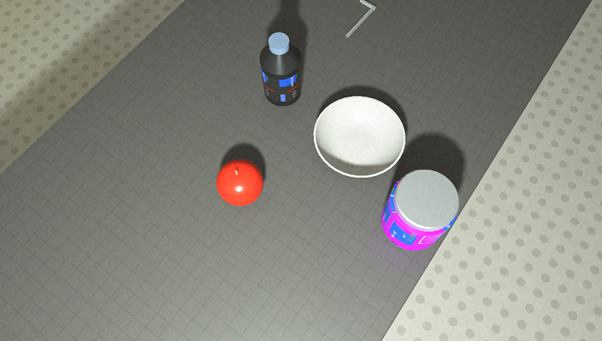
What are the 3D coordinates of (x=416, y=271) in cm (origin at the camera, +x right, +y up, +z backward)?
(16.5, -14.5, -66.5)

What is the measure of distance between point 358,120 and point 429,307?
0.87 metres

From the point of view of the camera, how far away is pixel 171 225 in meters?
0.70

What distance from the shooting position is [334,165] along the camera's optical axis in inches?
27.87

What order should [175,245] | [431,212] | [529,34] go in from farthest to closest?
[529,34] → [175,245] → [431,212]

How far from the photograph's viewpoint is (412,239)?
62.5 cm

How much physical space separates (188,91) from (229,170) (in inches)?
8.04

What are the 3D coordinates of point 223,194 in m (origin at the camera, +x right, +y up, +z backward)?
(-0.112, -0.034, -0.666)

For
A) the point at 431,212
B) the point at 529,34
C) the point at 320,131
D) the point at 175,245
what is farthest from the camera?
the point at 529,34

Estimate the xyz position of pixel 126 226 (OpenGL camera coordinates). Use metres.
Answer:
(-0.263, -0.084, -0.696)

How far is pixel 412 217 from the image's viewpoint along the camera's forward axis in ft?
1.93

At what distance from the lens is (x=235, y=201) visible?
2.185 feet

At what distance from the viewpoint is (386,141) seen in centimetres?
73.7

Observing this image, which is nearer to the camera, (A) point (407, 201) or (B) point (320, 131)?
(A) point (407, 201)

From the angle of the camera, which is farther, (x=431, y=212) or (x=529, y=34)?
(x=529, y=34)

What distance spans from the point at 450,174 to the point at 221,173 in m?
0.35

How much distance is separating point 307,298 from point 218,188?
0.20 metres

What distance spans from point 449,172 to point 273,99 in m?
0.30

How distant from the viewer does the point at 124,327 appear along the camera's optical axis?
25.14 inches

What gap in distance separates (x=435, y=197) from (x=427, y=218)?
31 millimetres

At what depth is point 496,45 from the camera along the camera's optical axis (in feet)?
2.69

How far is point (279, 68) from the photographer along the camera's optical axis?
2.261 ft
